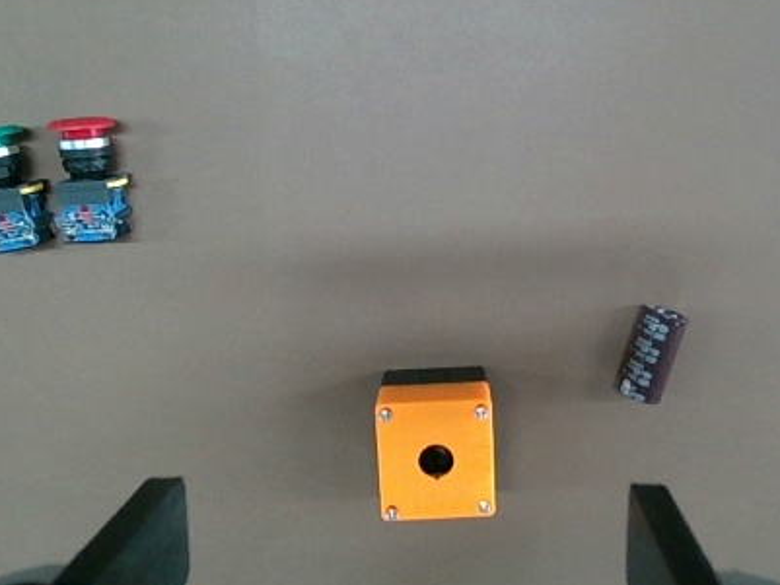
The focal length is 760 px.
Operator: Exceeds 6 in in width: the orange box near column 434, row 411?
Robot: no
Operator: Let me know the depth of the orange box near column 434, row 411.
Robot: 46.4 cm
